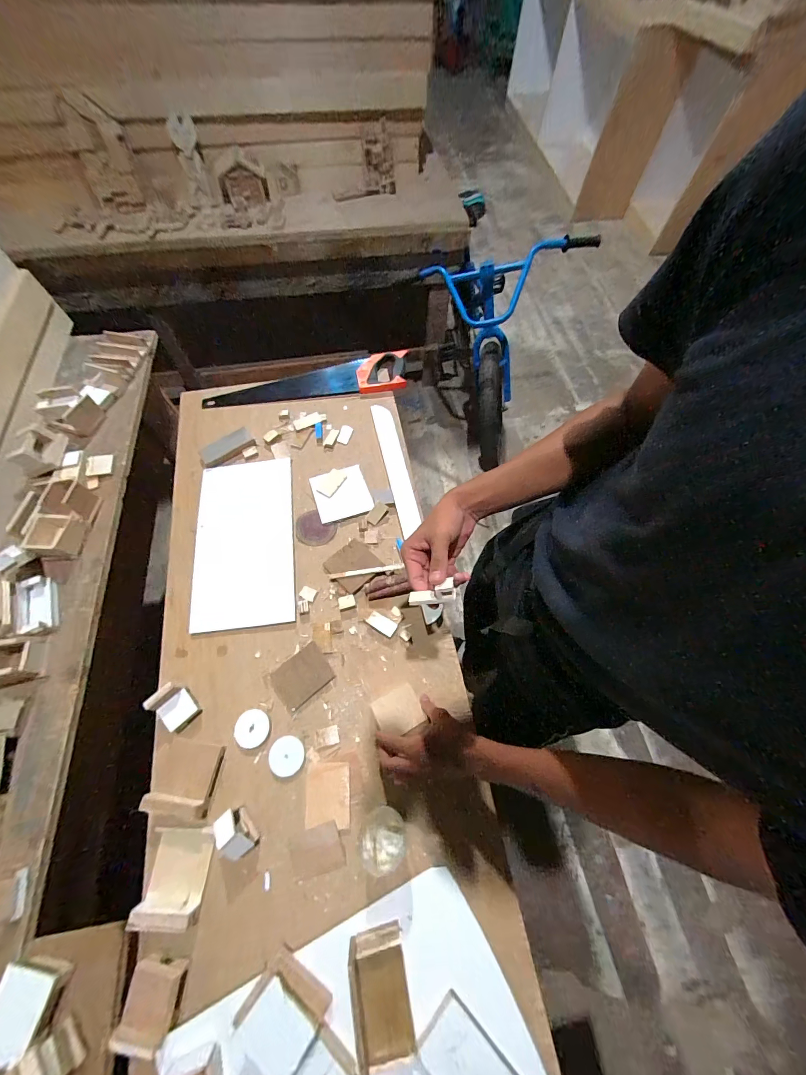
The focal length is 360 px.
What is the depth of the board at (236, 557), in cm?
71.9
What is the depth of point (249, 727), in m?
0.588
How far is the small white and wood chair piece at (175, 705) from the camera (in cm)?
57.8
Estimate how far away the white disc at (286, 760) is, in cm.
57.5
